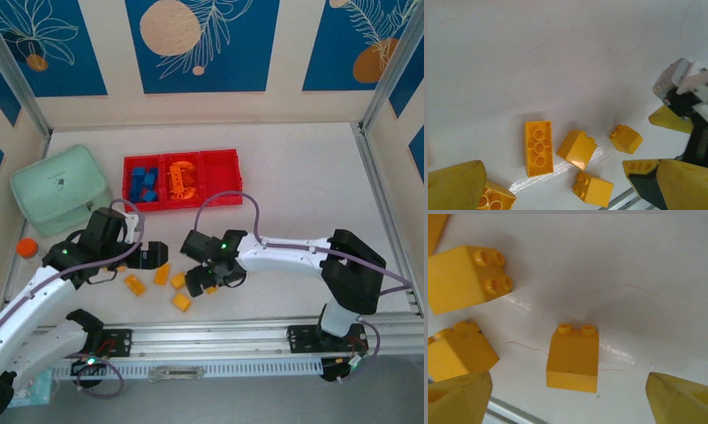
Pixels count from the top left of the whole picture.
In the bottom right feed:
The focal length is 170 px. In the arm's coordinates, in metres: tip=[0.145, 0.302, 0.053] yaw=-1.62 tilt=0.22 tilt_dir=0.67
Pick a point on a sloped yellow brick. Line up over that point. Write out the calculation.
Sloped yellow brick: at (573, 358)
Where the gripper would land: (571, 371)
Offset right in the image ≈ 0.001 m
Offset up in the image ≈ 0.005 m
Image right, in the arm's axes = (cos(yaw), sin(yaw)) = (cos(-1.62), sin(-1.62)) = (-0.049, -0.999)
Image up, in the arm's axes = (-sin(yaw), cos(yaw)) = (0.999, -0.049)
Move = offset right × image right + offset up × image up = 0.001 × (-0.049, -0.999) + 0.005 × (0.999, -0.049) = (0.005, -0.001) m
New position = tip + move = (0.145, 0.302) + (0.005, -0.001) = (0.150, 0.301) m
Length of the move = √(0.005² + (-0.001)²) = 0.005 m
Lined up before the move (within 0.02 m)? 0.005 < 0.02, so yes
